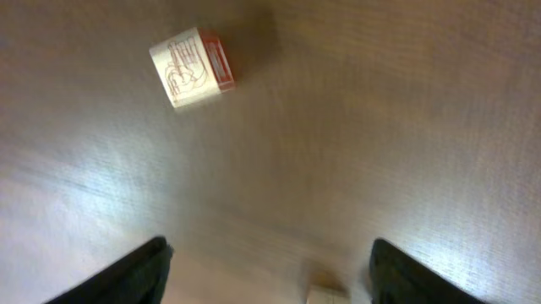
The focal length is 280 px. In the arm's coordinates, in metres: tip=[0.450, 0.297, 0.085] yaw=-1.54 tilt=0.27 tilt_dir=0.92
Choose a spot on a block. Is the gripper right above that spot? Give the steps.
Block: at (188, 56)
Spot straight below the gripper: (297, 170)
Gap right in the picture ≈ -0.056 m
Gap up in the picture ≈ 0.069 m
Picture right, in the arm's axes = (cos(yaw), sin(yaw)) = (cos(-1.54), sin(-1.54)) = (0.031, -1.000)
Picture up, in the arm's axes = (-sin(yaw), cos(yaw)) = (1.000, 0.031)
Move = gap right × picture right + gap up × picture up = -0.056 × (0.031, -1.000) + 0.069 × (1.000, 0.031) = (0.067, 0.058) m
Target = tip + move = (0.450, 0.297) + (0.067, 0.058) = (0.517, 0.355) m
Distance to move = √(0.067² + 0.058²) = 0.089 m
Lined up (within 0.02 m)? 0.089 ≥ 0.02, so no
